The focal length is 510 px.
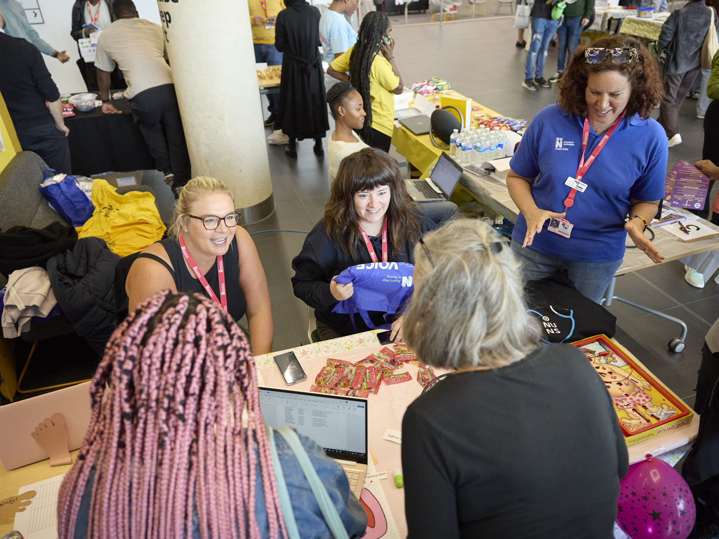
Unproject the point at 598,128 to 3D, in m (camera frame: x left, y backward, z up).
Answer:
(-0.98, -2.04, 0.58)

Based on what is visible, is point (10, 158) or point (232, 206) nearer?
point (232, 206)

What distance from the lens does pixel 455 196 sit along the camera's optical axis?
3.87m

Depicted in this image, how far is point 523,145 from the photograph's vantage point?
7.49 ft

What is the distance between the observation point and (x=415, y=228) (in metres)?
2.30

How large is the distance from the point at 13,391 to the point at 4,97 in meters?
2.38

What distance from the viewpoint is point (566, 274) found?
2.27m

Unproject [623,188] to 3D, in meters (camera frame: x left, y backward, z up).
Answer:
(-1.08, -2.05, 0.33)

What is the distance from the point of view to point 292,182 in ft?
17.8

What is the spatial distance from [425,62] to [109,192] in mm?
7068

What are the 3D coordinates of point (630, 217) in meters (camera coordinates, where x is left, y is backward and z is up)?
(-1.16, -2.14, 0.22)

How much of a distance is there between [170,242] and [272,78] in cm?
447

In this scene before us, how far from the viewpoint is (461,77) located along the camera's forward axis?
8.58m

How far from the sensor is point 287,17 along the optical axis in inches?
199

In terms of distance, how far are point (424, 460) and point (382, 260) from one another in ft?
4.55

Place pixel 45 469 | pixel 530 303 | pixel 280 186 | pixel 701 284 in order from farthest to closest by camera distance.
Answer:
pixel 280 186, pixel 701 284, pixel 530 303, pixel 45 469

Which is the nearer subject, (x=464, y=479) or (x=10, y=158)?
(x=464, y=479)

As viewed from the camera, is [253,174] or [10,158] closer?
[10,158]

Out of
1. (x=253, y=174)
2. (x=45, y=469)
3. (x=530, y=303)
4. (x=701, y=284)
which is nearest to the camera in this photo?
(x=45, y=469)

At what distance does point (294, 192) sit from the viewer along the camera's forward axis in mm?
5229

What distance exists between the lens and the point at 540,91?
7.79 meters

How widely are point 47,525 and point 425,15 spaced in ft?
46.5

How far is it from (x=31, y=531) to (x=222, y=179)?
322cm
